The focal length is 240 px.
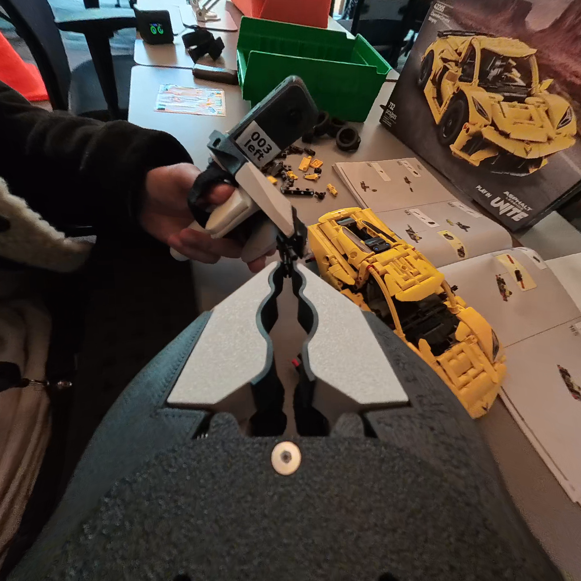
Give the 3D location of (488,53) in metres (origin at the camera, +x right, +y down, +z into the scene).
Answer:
(0.307, -0.368, 0.378)

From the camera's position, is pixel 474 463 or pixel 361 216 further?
pixel 361 216

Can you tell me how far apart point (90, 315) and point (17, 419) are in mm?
93

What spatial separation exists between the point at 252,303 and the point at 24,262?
0.734ft

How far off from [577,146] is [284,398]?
501mm

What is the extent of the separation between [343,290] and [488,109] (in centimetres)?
42.2

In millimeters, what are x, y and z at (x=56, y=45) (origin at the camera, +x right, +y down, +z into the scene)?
(-772, -808, 803)

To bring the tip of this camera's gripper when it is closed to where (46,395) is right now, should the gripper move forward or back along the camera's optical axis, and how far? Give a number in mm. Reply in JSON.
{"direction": "forward", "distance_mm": 67}

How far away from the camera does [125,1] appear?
2.19m

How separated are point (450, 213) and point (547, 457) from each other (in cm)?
34.0

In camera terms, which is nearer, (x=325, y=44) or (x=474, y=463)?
(x=474, y=463)

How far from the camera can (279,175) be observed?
41.8 cm

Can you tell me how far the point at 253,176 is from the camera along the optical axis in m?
0.16

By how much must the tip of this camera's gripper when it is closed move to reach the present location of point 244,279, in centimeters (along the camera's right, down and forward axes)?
(-5.6, 0.2, 14.4)

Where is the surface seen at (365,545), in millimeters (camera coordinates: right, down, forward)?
(12, 41, 39)

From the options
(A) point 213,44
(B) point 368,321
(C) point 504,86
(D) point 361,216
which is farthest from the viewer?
(A) point 213,44

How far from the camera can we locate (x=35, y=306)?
246 mm

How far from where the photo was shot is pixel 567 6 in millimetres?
304

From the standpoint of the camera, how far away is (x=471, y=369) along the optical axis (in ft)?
0.77

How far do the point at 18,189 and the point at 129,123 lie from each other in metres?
0.12

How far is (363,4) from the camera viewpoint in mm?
1240

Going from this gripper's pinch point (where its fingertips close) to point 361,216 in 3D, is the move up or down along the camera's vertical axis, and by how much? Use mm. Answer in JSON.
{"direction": "up", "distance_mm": 80}

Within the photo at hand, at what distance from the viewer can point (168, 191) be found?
0.715 feet

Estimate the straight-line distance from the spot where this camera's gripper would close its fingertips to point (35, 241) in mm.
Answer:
199

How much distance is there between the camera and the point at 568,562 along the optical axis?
0.640ft

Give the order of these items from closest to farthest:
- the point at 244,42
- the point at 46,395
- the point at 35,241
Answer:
1. the point at 35,241
2. the point at 46,395
3. the point at 244,42
